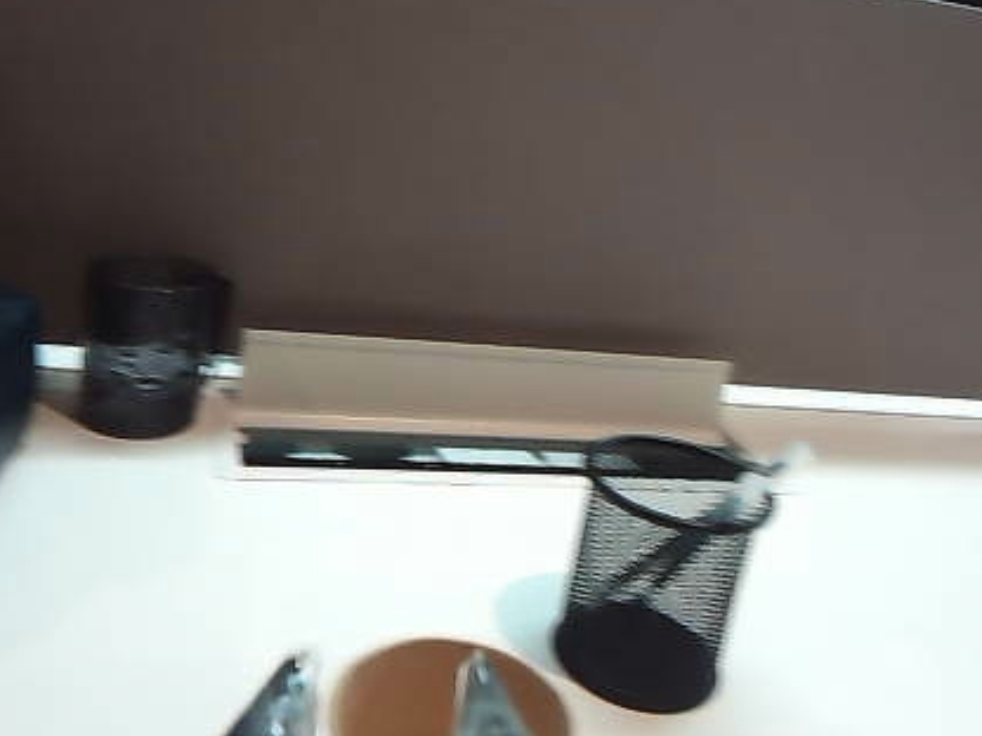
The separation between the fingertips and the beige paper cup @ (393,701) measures 27.6 cm.
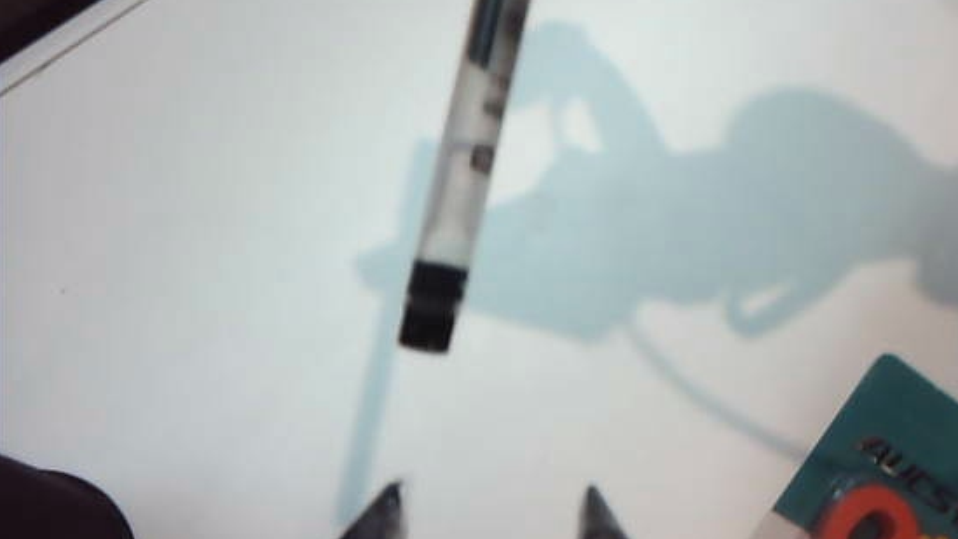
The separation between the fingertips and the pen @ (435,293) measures 2.8 cm.
